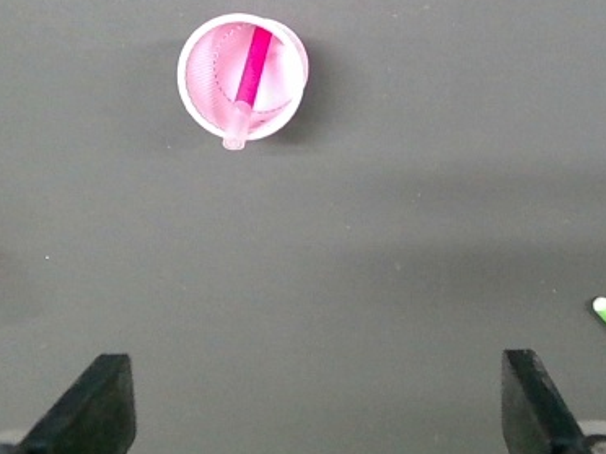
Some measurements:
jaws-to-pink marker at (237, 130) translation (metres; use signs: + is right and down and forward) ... -0.078, -0.054, 0.293
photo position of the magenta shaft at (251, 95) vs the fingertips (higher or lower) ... higher
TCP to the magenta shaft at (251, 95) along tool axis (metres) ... 0.314
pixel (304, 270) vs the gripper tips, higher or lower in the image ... higher
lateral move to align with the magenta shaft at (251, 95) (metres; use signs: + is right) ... -0.071
